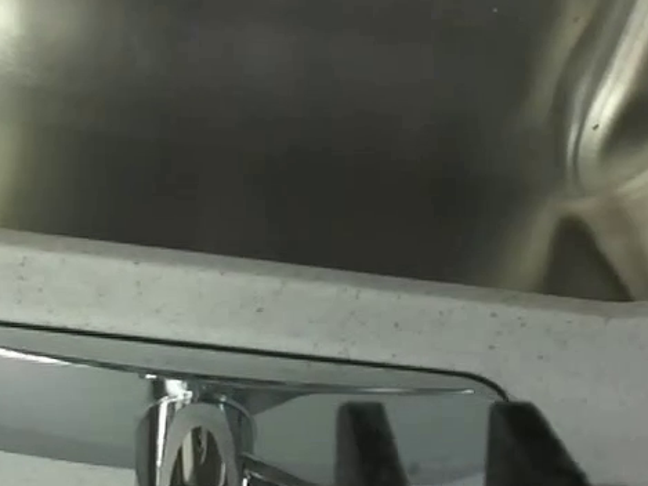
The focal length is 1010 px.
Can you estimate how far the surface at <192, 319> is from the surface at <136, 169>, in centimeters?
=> 11.6 cm
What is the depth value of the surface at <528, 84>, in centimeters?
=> 50.0 cm
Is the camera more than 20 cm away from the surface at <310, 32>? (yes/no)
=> Yes
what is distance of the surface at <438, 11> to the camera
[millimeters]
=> 482 mm
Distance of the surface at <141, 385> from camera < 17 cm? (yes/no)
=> No
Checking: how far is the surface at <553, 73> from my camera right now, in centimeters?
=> 49.6 cm
